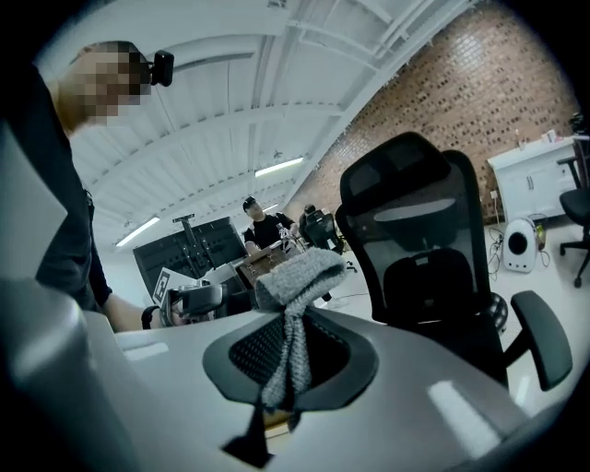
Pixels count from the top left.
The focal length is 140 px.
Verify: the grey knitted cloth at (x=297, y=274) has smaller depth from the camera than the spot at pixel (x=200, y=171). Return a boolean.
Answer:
True
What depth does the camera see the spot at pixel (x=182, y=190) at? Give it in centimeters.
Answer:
From the lens, the spot at pixel (x=182, y=190) is about 233.8 centimeters away.
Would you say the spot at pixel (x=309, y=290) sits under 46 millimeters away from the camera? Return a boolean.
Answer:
False
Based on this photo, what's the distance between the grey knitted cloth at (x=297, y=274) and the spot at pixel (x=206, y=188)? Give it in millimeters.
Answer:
The estimated distance from the spot at pixel (x=206, y=188) to the grey knitted cloth at (x=297, y=274) is 3570 millimeters.
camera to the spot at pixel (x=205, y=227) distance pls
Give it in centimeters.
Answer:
From the lens, the spot at pixel (x=205, y=227) is about 148.3 centimeters away.
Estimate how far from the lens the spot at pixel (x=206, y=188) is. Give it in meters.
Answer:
The estimated depth of the spot at pixel (x=206, y=188) from the camera is 2.798 meters.
